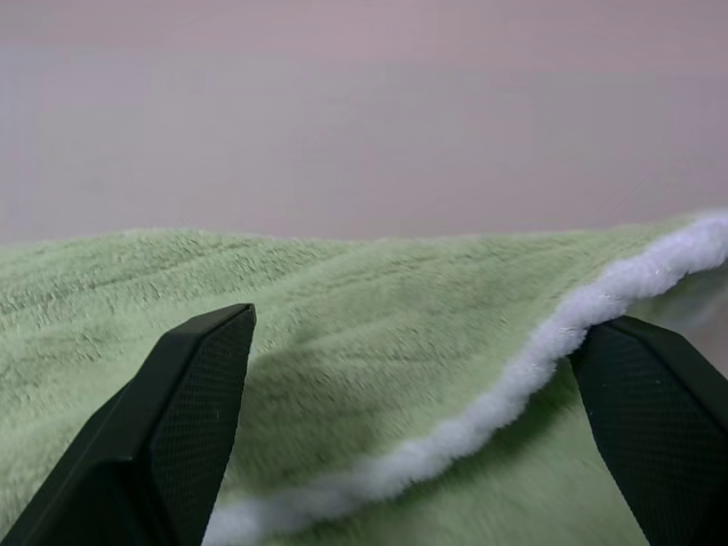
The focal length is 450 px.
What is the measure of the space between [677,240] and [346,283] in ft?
0.227

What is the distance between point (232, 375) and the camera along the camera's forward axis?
82 millimetres

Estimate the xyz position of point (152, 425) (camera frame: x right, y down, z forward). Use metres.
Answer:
(-0.028, 0.020, 0.058)

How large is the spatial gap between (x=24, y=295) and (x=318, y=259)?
75 millimetres

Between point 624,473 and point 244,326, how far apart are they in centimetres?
7.2

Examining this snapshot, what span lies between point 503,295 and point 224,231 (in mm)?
76

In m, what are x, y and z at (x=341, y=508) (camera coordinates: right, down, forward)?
(-0.005, 0.047, 0.088)

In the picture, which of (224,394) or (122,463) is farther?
(224,394)

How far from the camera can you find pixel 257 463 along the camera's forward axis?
91 millimetres

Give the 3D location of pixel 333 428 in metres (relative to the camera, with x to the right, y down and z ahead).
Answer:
(-0.006, 0.032, 0.093)

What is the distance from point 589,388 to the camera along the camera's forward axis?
81 millimetres

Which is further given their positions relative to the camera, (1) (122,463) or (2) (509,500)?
(2) (509,500)

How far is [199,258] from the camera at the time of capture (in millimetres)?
118

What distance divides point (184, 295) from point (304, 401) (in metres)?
0.044

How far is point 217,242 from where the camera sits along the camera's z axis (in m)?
0.120

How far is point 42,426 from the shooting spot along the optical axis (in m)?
0.093

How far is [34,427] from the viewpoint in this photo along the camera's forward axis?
93 millimetres

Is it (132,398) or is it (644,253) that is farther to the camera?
(644,253)

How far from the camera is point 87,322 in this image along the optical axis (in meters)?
0.109

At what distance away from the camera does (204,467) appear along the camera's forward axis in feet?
0.233

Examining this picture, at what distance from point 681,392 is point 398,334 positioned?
5.4 centimetres

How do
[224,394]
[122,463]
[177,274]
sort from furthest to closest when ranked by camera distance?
[177,274] → [224,394] → [122,463]

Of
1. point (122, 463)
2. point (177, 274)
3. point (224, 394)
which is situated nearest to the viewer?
point (122, 463)
